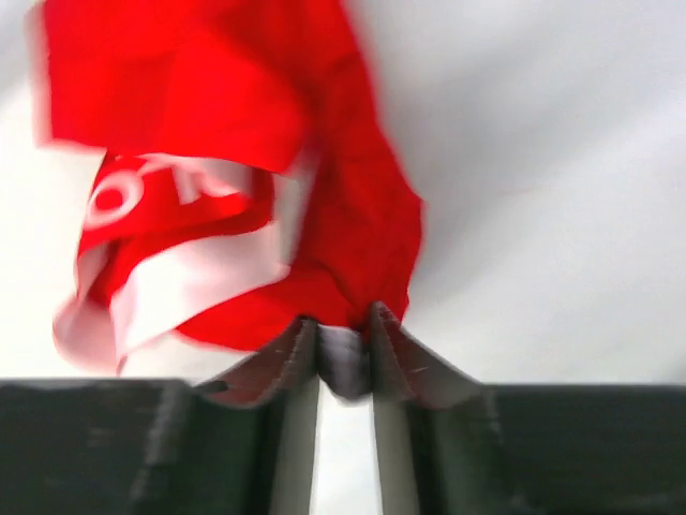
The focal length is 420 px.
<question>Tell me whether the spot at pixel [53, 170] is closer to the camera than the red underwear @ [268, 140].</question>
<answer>Nope.</answer>
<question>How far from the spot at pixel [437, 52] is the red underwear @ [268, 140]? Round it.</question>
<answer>Around 10 cm.</answer>
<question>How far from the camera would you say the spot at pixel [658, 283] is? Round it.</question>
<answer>Around 21 cm.</answer>
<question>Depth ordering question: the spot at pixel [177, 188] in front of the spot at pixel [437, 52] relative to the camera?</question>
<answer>Yep.</answer>
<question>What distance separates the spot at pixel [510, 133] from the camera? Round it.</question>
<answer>Around 20 cm.</answer>
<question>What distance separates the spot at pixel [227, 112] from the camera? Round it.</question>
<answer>Around 14 cm.</answer>
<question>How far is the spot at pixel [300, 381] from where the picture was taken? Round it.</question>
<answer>Around 8 cm.</answer>
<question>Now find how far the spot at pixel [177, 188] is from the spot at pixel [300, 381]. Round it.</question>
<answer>Around 10 cm.</answer>
